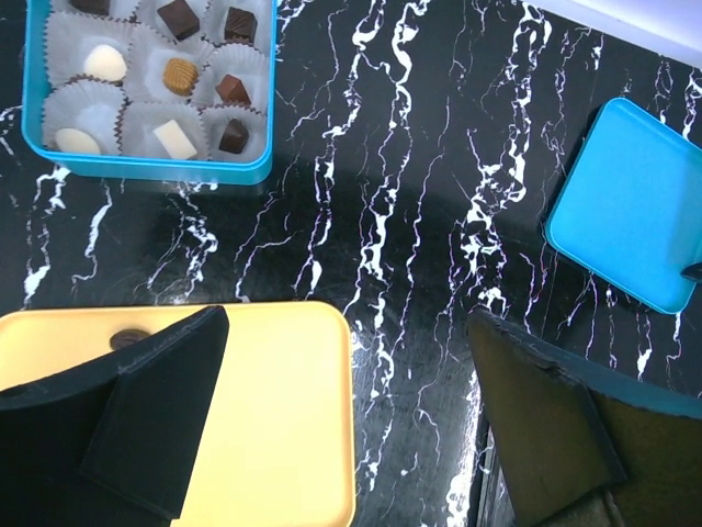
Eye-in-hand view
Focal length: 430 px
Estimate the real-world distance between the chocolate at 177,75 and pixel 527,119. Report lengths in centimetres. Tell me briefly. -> The distance is about 34.8 cm.
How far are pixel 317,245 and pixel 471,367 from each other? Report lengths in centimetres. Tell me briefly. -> It comes to 19.6 cm.
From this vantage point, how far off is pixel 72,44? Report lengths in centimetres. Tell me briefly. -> Maybe 35.1 cm.
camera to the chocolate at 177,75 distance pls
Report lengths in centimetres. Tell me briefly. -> Depth: 36.8 cm.
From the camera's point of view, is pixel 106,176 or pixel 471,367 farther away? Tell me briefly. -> I think pixel 471,367.
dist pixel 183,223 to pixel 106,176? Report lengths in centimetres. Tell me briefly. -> It comes to 7.6 cm.
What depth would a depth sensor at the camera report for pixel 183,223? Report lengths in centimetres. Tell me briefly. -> Roughly 38.7 cm from the viewpoint.
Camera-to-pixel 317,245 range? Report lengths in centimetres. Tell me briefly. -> 40.7 cm, roughly.
